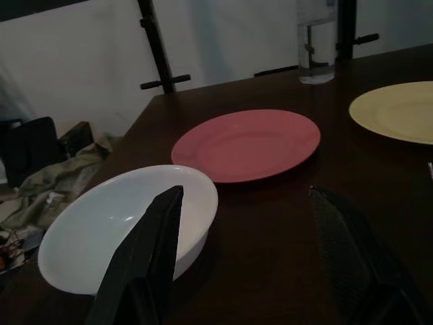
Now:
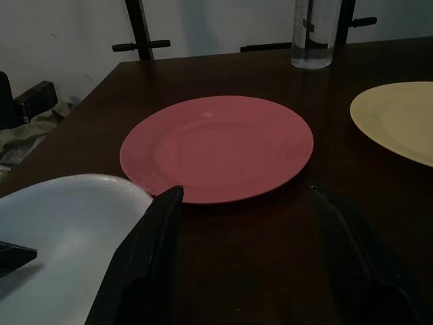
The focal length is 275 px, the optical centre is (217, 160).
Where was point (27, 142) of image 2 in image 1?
[74, 173]
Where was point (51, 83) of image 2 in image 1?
[88, 123]
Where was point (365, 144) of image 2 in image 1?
[363, 134]
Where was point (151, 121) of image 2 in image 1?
[190, 134]
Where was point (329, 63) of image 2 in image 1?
[332, 77]
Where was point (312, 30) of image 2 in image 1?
[313, 52]
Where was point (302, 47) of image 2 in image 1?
[307, 66]
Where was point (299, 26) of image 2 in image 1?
[302, 50]
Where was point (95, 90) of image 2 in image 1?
[137, 119]
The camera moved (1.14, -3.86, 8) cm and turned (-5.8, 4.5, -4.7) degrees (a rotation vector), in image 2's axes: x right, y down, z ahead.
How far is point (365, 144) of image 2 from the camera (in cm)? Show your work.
Match in image 1: (363, 134)
Lens distortion: small
With the camera's turn undone = (363, 134) rotated by (5.8, -4.5, 4.7) degrees = (341, 118)
Parallax in y = 118 - 144 = -26 px
Pixels from centre = 118 - 160 = -42 px
Depth = (focal length × move down - pixels from centre × move ahead) / parallax = (275 × (-3.86) - (-42) × 8) / (-26) = (-1061.5 - (-336)) / (-26) = -725.5 / (-26) = 27.9 cm
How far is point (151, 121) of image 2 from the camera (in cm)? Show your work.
Match in image 1: (190, 134)
Lens distortion: small
With the camera's turn undone = (190, 134) rotated by (5.8, -4.5, 4.7) degrees = (171, 102)
Parallax in x = 171 - 151 = 20 px
Pixels from centre = 171 - 217 = -46 px
Depth = (focal length × move right - pixels from centre × move ahead) / parallax = (275 × 1.14 - (-46) × 8) / 20 = (313.5 - (-368)) / 20 = 681.5 / 20 = 34.1 cm
